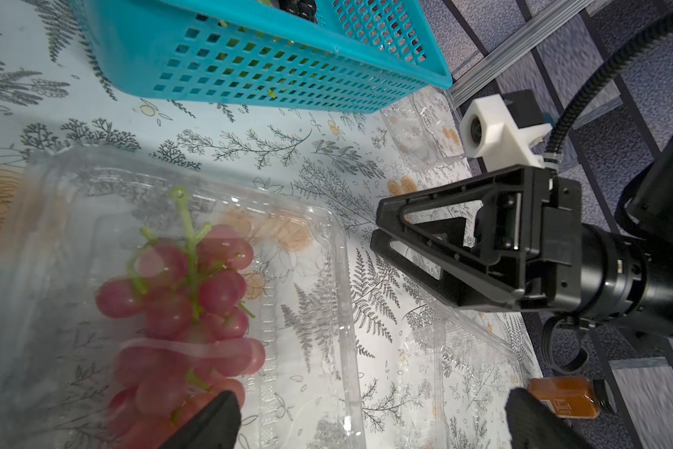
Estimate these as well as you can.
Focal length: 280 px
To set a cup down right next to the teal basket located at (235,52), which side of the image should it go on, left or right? Left
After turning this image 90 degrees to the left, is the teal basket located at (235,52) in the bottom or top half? Bottom
